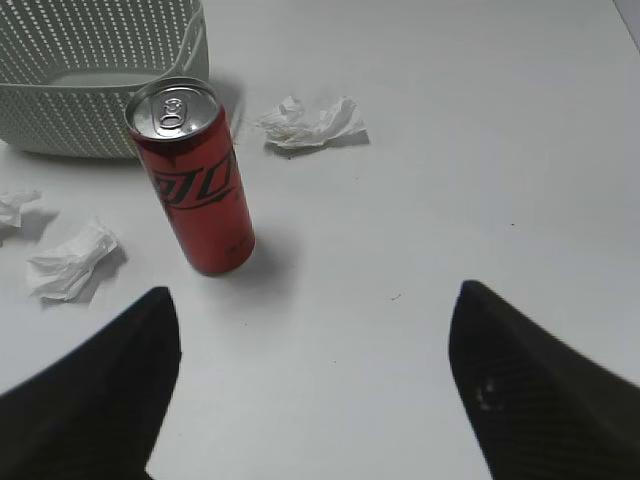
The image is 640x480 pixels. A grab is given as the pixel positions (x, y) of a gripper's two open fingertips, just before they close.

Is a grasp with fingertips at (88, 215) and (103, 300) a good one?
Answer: Yes

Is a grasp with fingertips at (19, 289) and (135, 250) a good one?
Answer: Yes

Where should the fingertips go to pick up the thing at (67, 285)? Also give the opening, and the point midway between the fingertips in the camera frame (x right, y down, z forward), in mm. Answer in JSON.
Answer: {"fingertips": [[19, 284], [131, 237]], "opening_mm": 87, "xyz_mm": [-194, 31, 392]}

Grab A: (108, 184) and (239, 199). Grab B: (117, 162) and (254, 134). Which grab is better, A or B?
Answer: B

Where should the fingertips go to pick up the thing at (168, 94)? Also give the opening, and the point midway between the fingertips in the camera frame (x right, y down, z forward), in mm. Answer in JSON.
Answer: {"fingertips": [[123, 162], [245, 126]], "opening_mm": 78, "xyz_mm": [-86, -49, 309]}

